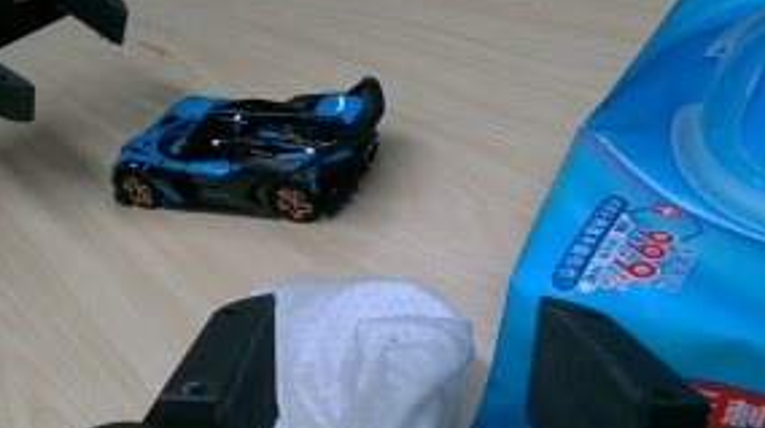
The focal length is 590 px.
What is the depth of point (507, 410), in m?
0.147
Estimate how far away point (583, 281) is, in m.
0.129
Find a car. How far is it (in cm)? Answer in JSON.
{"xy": [249, 146], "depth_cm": 26.6}
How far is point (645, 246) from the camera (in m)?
0.134
